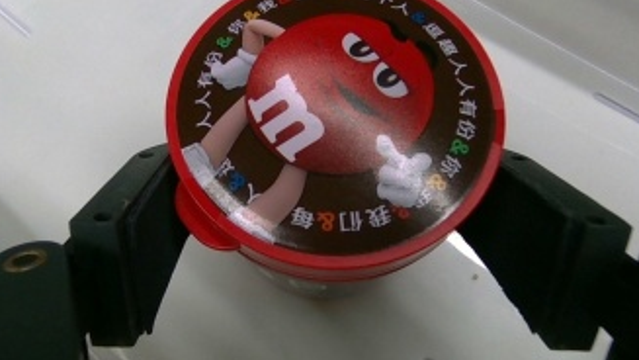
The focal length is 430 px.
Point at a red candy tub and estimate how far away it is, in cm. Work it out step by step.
Position in the image: (335, 118)
Edges: (167, 126), (503, 126)
Size in pixels = 503 − 167 = 336 px
True size ≈ 6.0 cm
Distance = focal length × true size / size in pixels = 430 × 6.0 / 336 = 7.7 cm
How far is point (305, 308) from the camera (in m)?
0.137
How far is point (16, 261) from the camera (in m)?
0.064
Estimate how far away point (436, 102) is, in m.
0.076
